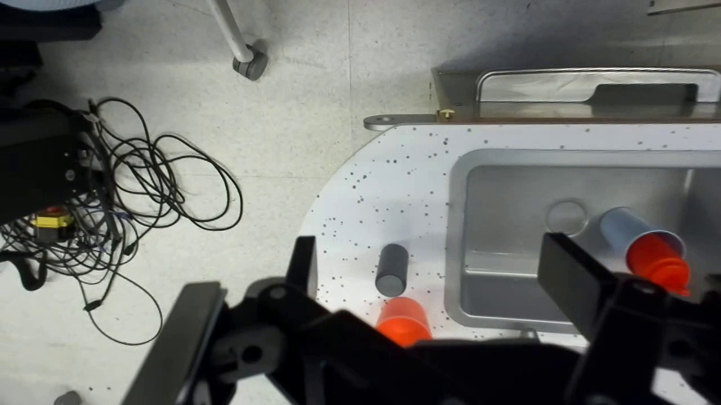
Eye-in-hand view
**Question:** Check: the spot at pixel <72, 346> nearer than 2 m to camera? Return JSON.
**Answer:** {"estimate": true}

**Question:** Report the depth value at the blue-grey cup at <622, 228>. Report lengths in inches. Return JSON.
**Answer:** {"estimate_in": 15.2}

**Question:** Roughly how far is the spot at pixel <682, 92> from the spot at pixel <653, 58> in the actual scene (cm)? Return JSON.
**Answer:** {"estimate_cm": 46.2}

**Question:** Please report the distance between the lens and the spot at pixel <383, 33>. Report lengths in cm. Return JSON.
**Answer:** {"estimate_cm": 84.5}

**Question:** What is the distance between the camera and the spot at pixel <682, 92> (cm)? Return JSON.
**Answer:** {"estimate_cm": 41.7}

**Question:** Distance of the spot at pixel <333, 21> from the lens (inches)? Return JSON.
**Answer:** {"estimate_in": 33.6}

